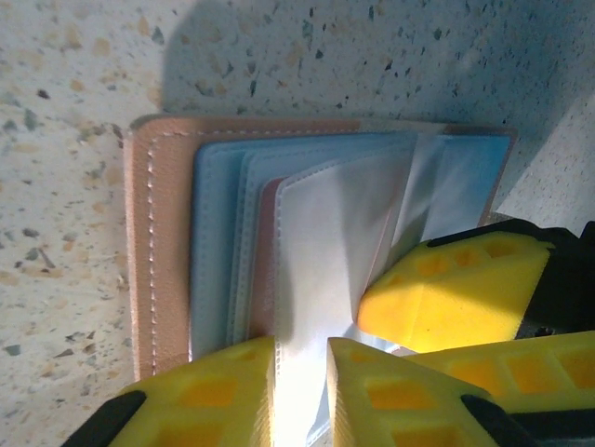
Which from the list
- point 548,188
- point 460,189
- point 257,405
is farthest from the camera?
point 548,188

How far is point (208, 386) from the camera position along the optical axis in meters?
0.07

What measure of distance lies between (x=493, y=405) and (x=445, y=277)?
0.205 feet

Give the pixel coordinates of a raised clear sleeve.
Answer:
(321, 251)

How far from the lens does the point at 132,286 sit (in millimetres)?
74

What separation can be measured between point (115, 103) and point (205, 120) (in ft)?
0.05

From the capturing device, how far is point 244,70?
0.07 metres

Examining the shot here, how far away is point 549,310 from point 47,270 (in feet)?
0.47

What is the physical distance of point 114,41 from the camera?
0.06 meters

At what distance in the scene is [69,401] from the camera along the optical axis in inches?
2.99

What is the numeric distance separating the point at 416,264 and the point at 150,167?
0.315ft

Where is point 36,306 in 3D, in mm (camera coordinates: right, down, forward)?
(-47, 15, 65)

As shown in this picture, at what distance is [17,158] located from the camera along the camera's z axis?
5.5 cm

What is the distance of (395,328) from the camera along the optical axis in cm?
12.7

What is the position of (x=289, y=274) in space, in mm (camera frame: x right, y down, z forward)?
(-2, 13, 91)

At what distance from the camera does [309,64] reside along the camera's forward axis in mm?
82

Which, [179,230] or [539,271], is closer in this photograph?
[179,230]

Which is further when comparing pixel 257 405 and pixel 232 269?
pixel 232 269
